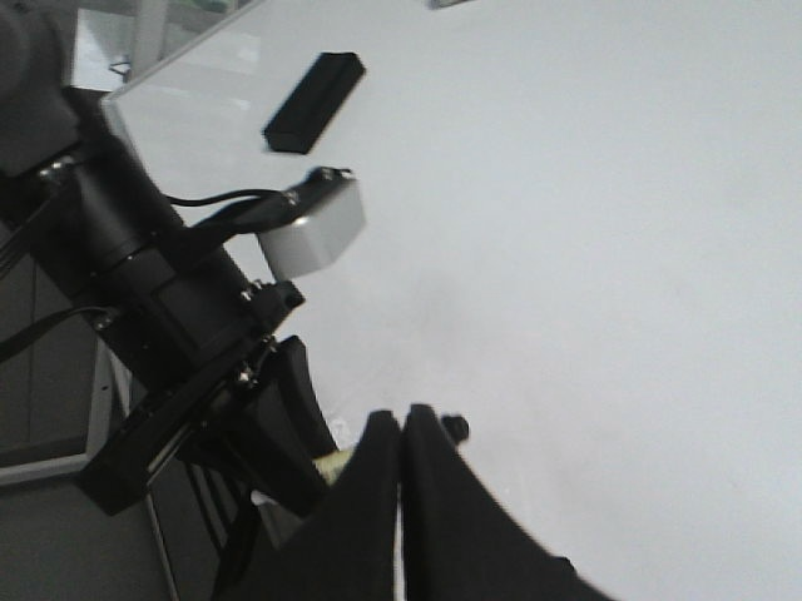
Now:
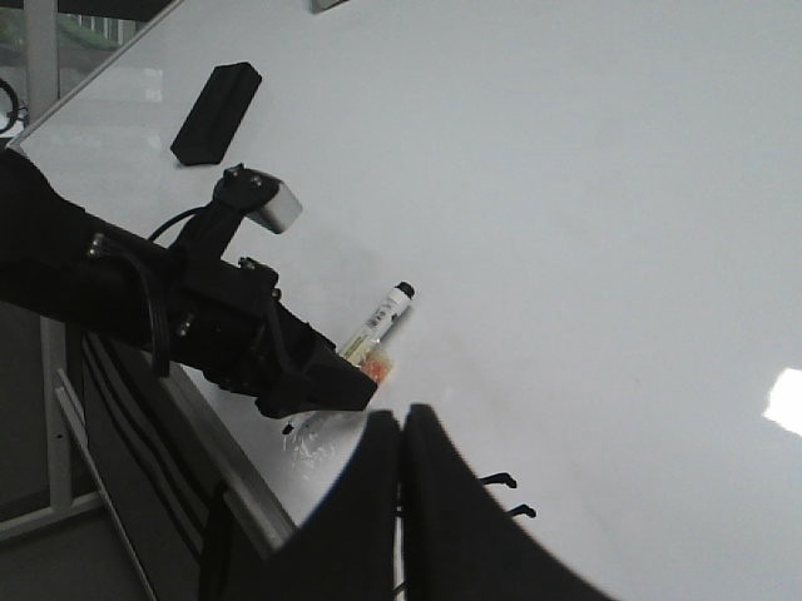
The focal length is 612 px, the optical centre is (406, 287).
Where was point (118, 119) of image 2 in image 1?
[215, 91]
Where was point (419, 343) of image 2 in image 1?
[488, 392]
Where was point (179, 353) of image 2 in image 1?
moved
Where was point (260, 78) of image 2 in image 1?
[363, 71]
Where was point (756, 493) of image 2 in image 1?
out of view
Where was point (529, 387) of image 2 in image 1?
[607, 471]
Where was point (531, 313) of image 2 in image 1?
[621, 387]
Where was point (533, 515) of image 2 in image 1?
out of view
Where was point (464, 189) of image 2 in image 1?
[563, 231]
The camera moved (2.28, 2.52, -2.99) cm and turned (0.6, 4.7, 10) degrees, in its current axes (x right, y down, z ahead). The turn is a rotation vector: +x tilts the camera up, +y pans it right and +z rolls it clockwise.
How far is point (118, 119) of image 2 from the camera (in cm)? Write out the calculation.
Same point in image 1: (215, 91)
Lens distortion: small
Corrected for the turn = (215, 91) rotated by (-0.6, -4.7, -10) degrees = (127, 133)
Shift in y = 133 - 119 = 14 px
Pixels from centre = 133 - 287 = -154 px
Depth = (focal length * move down - pixels from centre * move ahead) / shift = (612 * 2.52 - (-154) * (-2.99)) / 14 = (1542.24 - 460.46) / 14 = 1081.78 / 14 = 77.3 cm
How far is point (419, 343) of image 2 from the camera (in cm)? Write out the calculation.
Same point in image 1: (488, 392)
Lens distortion: small
Corrected for the turn = (488, 392) rotated by (-0.6, -4.7, -10) degrees = (455, 386)
Shift in y = 386 - 343 = 43 px
Pixels from centre = 386 - 287 = 99 px
Depth = (focal length * move down - pixels from centre * move ahead) / shift = (612 * 2.52 - 99 * (-2.99)) / 43 = (1542.24 - (-296.01)) / 43 = 1838.25 / 43 = 42.8 cm
